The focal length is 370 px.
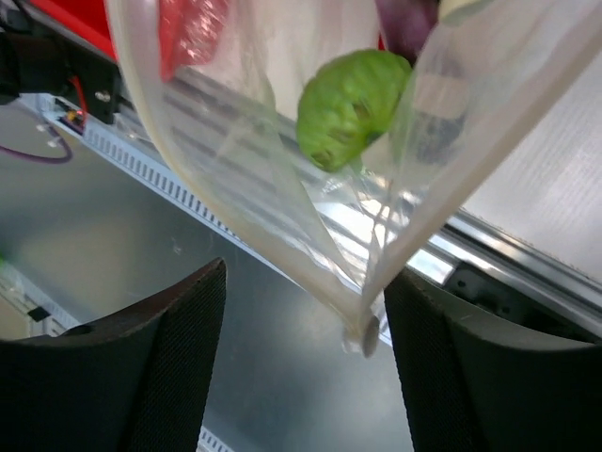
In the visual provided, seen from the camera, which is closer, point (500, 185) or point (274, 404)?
point (500, 185)

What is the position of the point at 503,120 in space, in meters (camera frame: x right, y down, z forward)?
(0.143, -0.078, 0.262)

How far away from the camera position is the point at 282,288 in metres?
0.415

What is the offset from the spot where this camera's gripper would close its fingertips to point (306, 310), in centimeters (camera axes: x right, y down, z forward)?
(0.2, 7.4, 25.9)

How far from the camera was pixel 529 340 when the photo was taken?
2.80 inches

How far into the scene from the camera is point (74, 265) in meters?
0.587

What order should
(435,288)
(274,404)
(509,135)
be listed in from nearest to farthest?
(435,288) → (509,135) → (274,404)

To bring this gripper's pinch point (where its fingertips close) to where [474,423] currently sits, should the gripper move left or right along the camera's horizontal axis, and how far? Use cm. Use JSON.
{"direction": "right", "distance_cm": 3.4}

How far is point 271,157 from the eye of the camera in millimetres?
363

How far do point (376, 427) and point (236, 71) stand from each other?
16.02 inches

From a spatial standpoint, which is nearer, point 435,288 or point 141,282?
point 435,288

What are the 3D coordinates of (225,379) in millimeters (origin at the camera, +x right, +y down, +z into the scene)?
(-111, 211, 509)

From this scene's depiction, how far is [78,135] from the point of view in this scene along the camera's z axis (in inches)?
19.07

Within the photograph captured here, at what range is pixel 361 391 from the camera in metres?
0.408

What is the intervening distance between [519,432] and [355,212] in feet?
0.960

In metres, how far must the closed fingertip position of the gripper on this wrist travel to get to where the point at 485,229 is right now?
0.212

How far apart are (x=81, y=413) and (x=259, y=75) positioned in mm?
327

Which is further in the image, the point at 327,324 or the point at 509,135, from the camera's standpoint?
the point at 327,324

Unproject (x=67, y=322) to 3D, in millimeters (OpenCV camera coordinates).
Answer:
(-427, 169, 652)

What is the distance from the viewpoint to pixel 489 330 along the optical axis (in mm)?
77

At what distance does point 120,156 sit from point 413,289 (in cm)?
45.6

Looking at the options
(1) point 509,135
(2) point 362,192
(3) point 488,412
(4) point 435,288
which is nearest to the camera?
(3) point 488,412

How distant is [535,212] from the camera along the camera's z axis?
279 millimetres

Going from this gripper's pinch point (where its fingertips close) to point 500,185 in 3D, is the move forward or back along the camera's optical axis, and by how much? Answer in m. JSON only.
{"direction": "forward", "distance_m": 0.135}

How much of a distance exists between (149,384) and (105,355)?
0.066ft

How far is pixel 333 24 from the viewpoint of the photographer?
29.4 cm

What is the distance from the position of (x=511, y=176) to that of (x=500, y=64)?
8.2 cm
